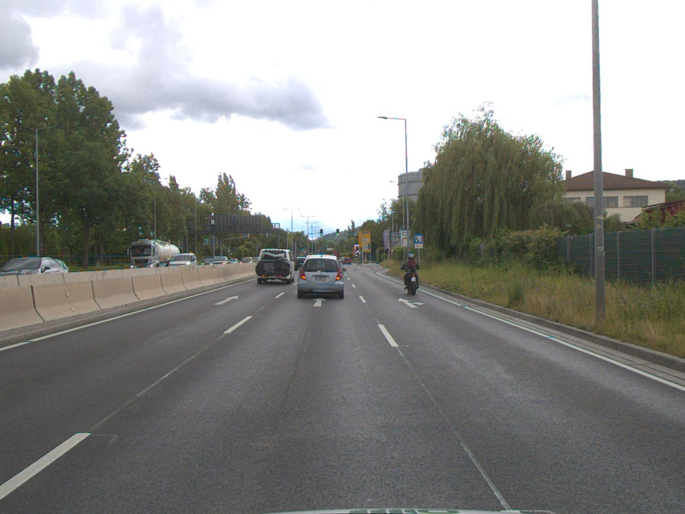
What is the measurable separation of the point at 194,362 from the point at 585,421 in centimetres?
577

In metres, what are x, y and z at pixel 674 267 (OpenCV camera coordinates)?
(9.13, 0.29, 18.71)

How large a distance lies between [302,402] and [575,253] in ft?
70.8

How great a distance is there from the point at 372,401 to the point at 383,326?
8643mm

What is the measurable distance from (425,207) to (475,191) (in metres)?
5.99

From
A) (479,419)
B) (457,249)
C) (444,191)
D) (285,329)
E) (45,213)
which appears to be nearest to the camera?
(479,419)

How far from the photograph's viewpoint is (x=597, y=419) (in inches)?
260

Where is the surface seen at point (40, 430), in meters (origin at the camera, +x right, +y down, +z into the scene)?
(-2.61, 1.43, 6.09)

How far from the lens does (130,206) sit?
68087mm

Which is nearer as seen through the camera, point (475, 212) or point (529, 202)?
point (475, 212)

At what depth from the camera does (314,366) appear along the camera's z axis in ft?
32.4

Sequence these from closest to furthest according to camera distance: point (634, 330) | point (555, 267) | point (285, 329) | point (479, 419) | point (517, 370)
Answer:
point (479, 419)
point (517, 370)
point (634, 330)
point (285, 329)
point (555, 267)

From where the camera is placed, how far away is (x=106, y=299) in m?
18.8

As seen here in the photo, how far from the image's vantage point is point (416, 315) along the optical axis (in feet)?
64.1

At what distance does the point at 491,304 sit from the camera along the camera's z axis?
2221cm

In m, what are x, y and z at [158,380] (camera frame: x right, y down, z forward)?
(-2.27, 1.45, 8.65)

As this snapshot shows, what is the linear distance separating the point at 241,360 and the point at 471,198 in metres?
42.3

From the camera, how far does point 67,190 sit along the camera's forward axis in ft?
197

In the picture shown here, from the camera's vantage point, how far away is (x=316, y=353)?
11271mm

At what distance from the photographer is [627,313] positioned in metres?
13.9

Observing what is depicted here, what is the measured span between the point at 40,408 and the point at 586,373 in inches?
263

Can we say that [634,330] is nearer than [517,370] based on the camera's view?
No

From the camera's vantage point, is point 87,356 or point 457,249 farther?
point 457,249
